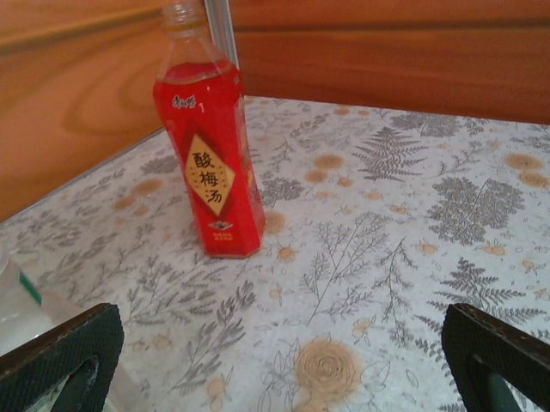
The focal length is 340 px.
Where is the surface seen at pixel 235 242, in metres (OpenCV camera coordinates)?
(-0.038, 0.035, 0.315)

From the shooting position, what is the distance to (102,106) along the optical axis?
1.845ft

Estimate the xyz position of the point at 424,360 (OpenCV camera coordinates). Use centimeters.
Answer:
(10.4, 10.8, 23.2)

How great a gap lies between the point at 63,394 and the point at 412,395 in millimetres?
209

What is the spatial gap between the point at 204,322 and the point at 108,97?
463 mm

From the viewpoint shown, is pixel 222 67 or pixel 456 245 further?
pixel 456 245

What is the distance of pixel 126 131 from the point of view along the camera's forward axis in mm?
611

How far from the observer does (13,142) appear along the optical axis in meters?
0.463

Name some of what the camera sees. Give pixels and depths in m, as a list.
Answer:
- red bottle [210,164]: 0.268 m

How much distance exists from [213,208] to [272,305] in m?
0.098

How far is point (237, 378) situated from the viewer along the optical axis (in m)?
0.236

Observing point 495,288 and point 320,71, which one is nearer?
point 495,288

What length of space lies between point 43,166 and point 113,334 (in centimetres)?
52.1

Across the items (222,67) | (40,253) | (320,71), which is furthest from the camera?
(320,71)

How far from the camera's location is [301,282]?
0.982 feet

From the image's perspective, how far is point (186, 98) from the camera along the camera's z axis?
0.234 m

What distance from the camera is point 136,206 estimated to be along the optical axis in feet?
1.397

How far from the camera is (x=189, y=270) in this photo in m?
0.325
